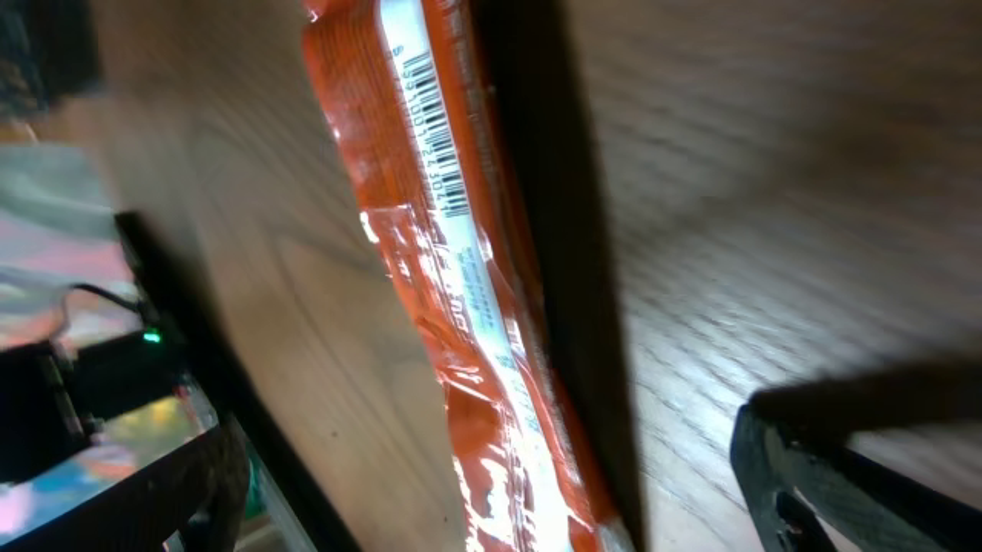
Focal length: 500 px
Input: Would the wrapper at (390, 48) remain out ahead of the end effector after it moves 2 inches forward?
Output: no
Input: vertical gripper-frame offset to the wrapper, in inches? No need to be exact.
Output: up by 3 inches
